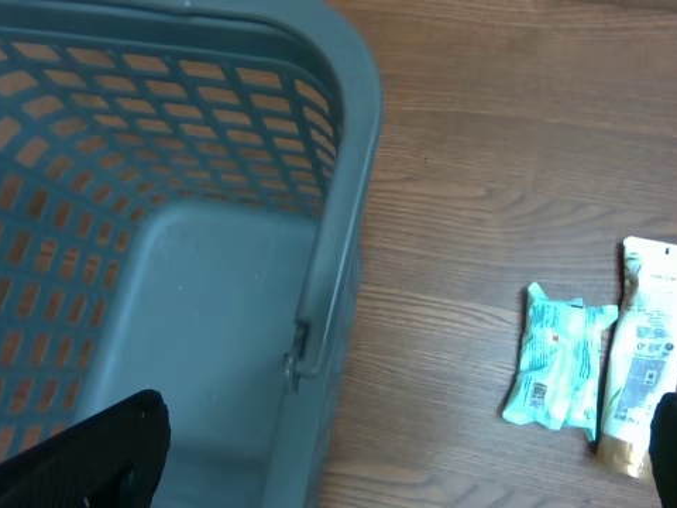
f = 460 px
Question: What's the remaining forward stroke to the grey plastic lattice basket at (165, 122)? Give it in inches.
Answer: 10.1 inches

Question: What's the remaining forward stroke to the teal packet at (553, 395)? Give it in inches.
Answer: 9.2 inches

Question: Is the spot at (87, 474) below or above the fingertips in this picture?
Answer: below

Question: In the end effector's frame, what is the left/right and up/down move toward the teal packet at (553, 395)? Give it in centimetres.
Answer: right by 13.0 centimetres / down by 21.2 centimetres

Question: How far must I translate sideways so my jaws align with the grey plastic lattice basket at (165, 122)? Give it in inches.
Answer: left by 6.6 inches

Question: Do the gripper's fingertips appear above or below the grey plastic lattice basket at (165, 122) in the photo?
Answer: below

